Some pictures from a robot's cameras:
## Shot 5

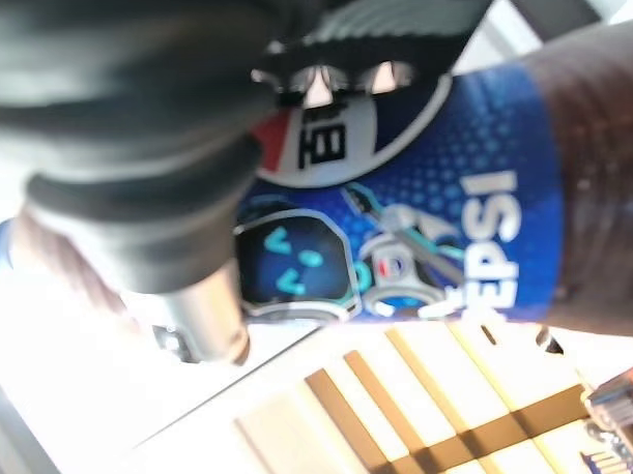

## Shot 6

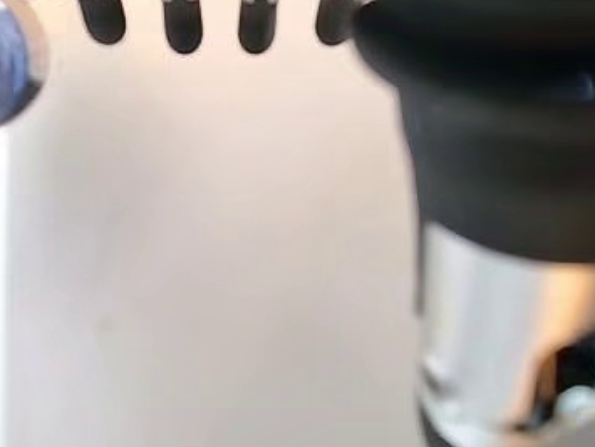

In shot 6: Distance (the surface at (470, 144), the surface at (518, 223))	11 mm
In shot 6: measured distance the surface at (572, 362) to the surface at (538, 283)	14 mm
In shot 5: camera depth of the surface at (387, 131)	85 mm
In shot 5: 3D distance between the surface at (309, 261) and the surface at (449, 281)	37 mm
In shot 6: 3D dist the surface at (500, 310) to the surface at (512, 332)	4 mm
